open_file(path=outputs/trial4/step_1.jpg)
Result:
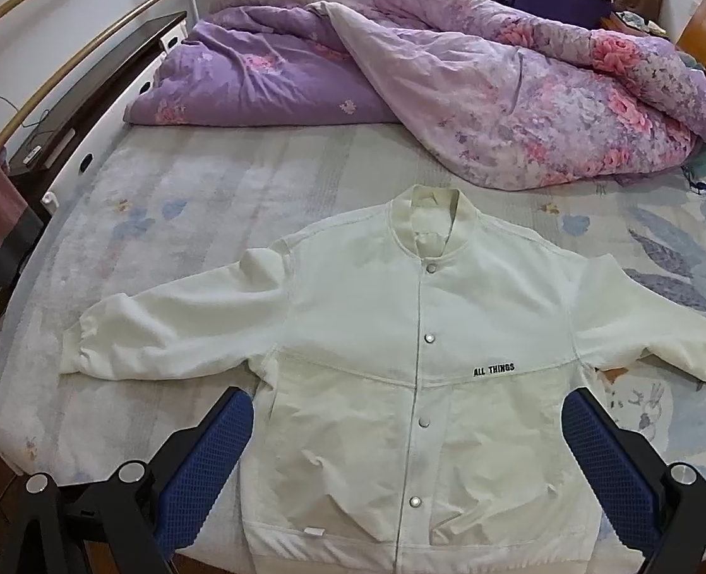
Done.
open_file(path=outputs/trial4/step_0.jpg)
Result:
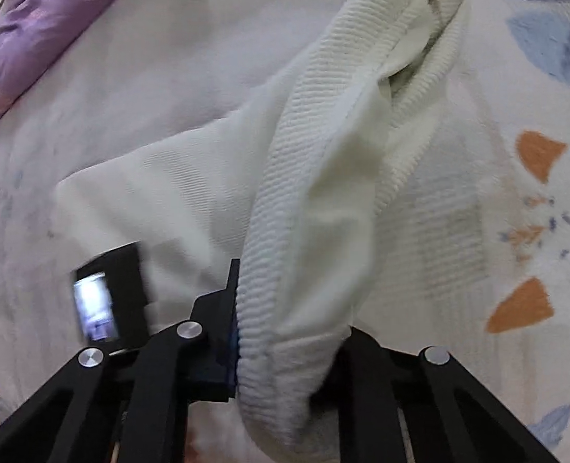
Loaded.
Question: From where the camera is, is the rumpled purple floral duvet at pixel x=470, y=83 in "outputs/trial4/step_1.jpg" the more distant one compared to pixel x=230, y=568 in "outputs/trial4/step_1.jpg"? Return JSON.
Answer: {"value": true}

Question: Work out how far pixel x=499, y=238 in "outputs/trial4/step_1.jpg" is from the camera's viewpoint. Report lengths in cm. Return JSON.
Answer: {"value_cm": 64.9}

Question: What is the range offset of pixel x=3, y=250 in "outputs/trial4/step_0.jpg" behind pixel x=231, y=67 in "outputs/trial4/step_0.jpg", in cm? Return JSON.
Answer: {"value_cm": 24.9}

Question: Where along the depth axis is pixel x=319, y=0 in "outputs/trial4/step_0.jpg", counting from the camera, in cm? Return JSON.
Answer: {"value_cm": 26.9}

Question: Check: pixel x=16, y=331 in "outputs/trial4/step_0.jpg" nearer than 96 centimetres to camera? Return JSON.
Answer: {"value": true}

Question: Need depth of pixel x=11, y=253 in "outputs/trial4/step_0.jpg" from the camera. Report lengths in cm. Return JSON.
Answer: {"value_cm": 52.5}

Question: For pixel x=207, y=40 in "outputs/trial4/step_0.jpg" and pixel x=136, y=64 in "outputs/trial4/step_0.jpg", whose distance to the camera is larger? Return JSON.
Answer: {"value": "pixel x=136, y=64 in \"outputs/trial4/step_0.jpg\""}

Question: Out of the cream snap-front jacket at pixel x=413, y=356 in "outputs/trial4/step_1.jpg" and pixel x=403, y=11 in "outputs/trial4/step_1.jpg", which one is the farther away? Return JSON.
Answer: {"value": "pixel x=403, y=11 in \"outputs/trial4/step_1.jpg\""}

